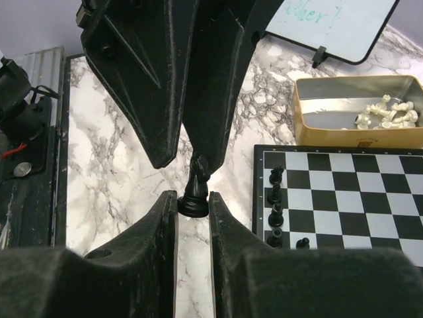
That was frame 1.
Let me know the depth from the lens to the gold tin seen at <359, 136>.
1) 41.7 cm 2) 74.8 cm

1

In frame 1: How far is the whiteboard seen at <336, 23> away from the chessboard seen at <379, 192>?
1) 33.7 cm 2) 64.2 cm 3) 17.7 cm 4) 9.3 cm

1

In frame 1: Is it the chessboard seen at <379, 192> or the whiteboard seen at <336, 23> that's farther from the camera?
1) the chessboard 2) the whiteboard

2

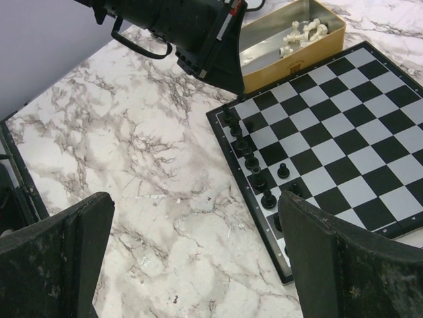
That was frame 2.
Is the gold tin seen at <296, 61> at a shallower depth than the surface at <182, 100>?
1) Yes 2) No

1

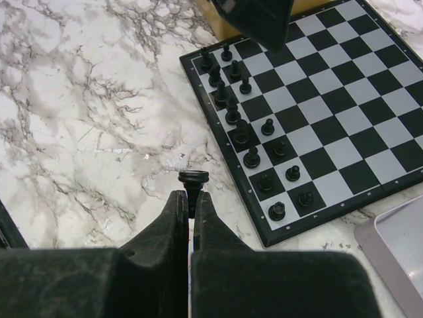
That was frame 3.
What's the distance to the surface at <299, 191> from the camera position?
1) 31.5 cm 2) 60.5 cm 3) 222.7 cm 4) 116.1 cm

1

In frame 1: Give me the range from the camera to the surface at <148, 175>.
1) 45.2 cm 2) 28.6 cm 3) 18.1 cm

1

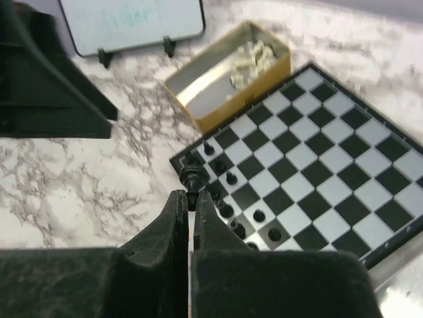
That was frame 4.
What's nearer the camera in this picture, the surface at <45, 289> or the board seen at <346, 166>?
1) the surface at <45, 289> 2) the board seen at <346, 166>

1

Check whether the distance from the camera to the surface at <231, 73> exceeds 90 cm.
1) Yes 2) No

2

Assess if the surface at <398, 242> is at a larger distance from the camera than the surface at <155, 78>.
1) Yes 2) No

2

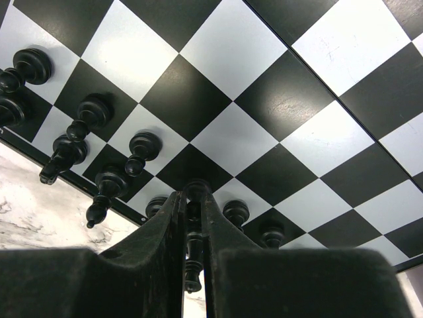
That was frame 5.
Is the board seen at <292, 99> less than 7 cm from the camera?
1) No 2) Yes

1

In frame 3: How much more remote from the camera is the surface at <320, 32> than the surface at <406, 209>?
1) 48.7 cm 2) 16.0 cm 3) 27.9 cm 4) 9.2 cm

4

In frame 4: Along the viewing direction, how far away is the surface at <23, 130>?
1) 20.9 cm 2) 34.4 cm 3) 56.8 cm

1

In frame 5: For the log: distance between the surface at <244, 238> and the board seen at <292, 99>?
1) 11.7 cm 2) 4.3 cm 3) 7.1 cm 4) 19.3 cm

3

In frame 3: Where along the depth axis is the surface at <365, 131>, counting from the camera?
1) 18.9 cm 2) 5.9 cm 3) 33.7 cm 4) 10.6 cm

3

